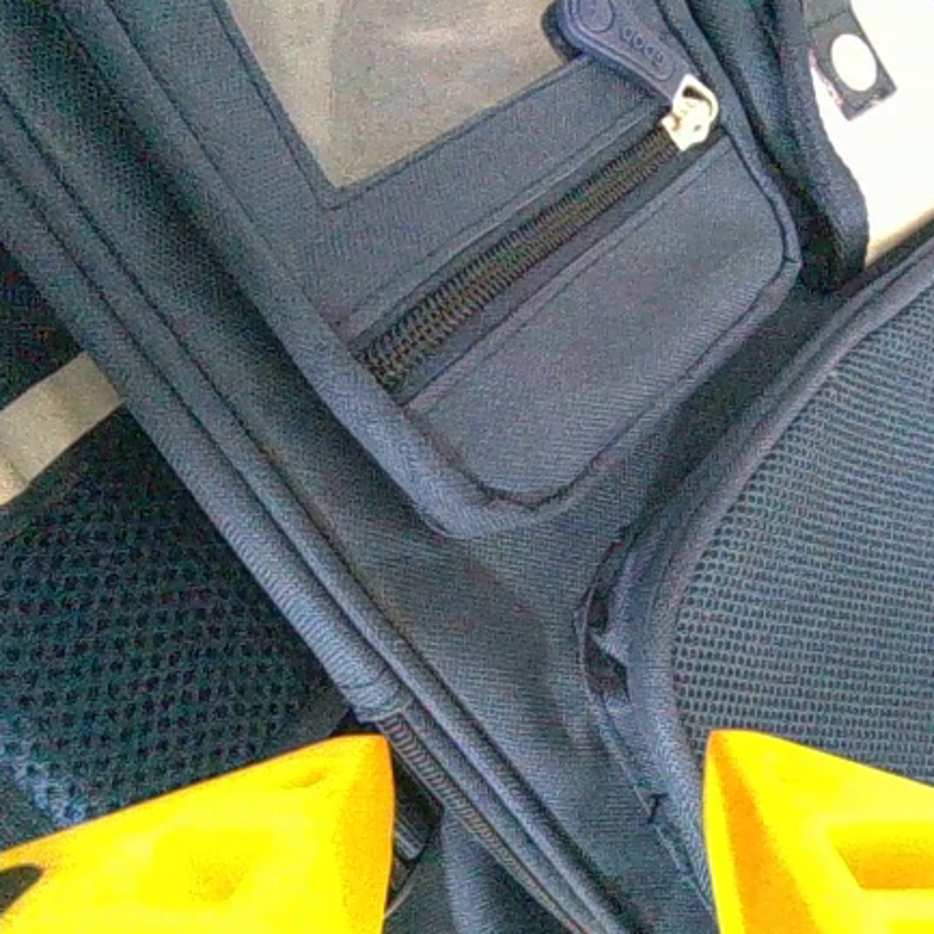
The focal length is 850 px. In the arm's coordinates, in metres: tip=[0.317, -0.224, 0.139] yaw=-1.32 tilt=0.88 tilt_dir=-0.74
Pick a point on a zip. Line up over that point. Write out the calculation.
Zip: pixel (592, 20)
Going straight down, the gripper lands at: (248, 668)
Offset right in the image: about 0.060 m
Offset up in the image: about 0.122 m
Image right, in the arm's axes = (cos(yaw), sin(yaw)) = (cos(-1.32), sin(-1.32)) = (0.248, -0.969)
Image up, in the arm's axes = (-sin(yaw), cos(yaw)) = (0.969, 0.248)
Move = offset right * image right + offset up * image up = 0.060 * (0.248, -0.969) + 0.122 * (0.969, 0.248) = (0.133, -0.028) m
New position = tip + move = (0.317, -0.224) + (0.133, -0.028) = (0.450, -0.252) m
Length of the move = sqrt(0.133^2 + (-0.028)^2) = 0.136 m
Lined up before the move (within 0.02 m)? 0.136 >= 0.02, so no
